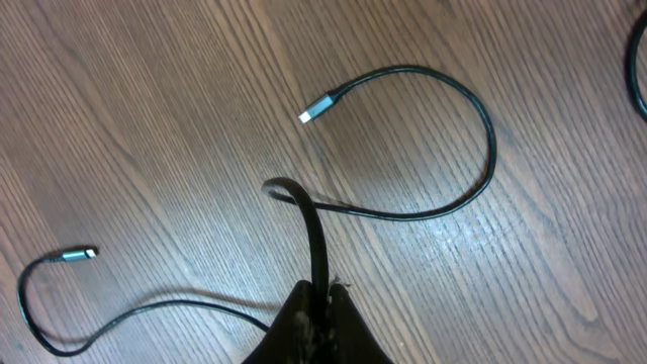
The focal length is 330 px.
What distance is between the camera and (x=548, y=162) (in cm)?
23.7

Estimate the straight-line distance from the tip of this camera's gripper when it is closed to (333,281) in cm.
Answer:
18.9

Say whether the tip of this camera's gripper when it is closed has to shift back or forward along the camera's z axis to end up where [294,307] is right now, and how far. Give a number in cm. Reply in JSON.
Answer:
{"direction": "back", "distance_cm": 2.1}

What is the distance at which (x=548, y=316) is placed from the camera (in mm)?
253

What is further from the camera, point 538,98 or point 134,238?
point 134,238

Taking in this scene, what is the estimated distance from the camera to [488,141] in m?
0.24

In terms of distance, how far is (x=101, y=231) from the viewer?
1.008 feet

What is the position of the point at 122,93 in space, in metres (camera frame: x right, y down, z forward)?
(-0.176, -0.078, 0.284)

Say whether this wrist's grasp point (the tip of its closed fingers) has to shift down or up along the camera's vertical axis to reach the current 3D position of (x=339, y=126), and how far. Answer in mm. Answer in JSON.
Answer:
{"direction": "up", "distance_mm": 77}

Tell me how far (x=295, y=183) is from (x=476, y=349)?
20.0cm

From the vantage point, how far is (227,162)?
0.908ft

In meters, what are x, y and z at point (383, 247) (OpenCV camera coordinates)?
(0.048, 0.052, 0.266)

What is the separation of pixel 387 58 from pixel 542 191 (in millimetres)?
151

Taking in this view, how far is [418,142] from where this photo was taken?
0.820 feet

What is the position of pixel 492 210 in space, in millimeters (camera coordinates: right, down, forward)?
(128, 21, 248)

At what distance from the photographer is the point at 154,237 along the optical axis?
0.30 metres

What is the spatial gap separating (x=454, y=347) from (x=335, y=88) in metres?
0.23

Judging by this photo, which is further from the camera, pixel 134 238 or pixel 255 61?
pixel 134 238

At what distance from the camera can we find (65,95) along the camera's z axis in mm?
293

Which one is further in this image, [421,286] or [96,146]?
[96,146]

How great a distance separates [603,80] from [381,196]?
0.17m

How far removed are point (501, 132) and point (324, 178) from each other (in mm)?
137

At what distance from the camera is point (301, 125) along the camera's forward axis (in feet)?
0.86

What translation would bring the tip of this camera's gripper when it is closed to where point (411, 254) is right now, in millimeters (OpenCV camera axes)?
(71, 24, 168)

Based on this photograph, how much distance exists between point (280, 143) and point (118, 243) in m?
0.18
